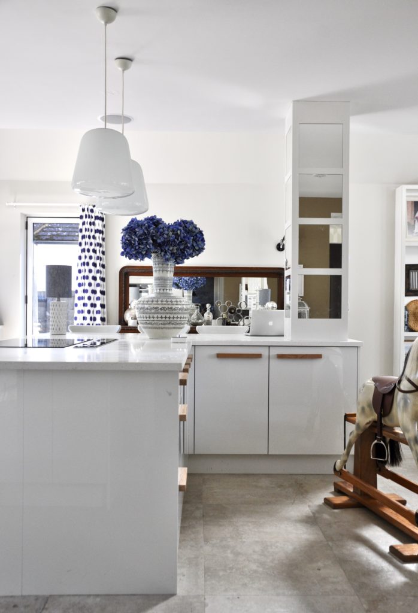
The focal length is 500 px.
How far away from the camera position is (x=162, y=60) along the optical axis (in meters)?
2.97

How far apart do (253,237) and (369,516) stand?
376 centimetres

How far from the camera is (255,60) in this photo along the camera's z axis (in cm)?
297

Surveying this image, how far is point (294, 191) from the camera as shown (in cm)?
361

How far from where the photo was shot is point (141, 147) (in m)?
5.50

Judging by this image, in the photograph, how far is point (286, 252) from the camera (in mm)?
3760

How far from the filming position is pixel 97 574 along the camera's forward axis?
1881 mm

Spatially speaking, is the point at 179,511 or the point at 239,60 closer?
the point at 179,511

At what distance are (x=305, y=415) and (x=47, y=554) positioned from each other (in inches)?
76.5

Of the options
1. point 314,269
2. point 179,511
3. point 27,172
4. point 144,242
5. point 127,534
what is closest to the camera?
point 127,534

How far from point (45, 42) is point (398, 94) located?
2.30m

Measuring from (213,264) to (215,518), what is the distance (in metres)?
3.61

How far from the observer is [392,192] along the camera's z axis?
19.4ft

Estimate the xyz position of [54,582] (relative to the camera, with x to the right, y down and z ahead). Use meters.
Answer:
(-0.57, 1.02, 1.87)

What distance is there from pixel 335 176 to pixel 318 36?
1.09 metres

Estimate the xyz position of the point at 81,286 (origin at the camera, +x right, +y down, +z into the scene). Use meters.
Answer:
(-1.44, -0.23, 5.71)

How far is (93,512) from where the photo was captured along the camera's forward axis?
6.17 ft

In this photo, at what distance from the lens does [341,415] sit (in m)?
3.36

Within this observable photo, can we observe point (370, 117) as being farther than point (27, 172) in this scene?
No

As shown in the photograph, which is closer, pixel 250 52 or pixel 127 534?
pixel 127 534

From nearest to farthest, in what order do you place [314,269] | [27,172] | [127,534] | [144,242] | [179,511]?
1. [127,534]
2. [179,511]
3. [144,242]
4. [314,269]
5. [27,172]

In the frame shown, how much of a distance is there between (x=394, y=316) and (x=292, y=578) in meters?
4.30

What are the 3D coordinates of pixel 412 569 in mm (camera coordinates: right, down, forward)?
(856, 1109, 2125)
